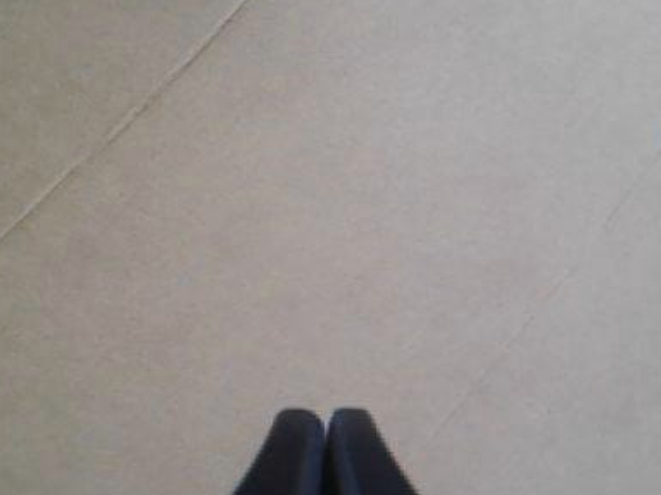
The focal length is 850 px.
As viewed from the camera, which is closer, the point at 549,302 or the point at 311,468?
the point at 311,468

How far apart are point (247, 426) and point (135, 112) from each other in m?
0.163

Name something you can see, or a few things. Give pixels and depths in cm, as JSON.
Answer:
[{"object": "flat lid", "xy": [366, 183], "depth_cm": 40.3}]

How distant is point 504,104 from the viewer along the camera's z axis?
1.429 feet

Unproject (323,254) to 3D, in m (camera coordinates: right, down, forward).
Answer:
(-0.003, 0.003, 0.382)

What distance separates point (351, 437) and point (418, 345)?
0.261 m

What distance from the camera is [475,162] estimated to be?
416 mm

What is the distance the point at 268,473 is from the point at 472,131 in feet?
1.137

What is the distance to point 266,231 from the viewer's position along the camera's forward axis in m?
0.384

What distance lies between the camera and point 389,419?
34.9 cm

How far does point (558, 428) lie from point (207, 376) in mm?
146

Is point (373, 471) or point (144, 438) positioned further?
point (144, 438)

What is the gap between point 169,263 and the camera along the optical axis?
0.372 metres

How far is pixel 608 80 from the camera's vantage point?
0.450 m

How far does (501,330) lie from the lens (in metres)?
0.375

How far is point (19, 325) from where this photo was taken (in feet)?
1.151

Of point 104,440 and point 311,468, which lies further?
point 104,440

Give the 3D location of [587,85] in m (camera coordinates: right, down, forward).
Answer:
(0.133, -0.084, 0.447)
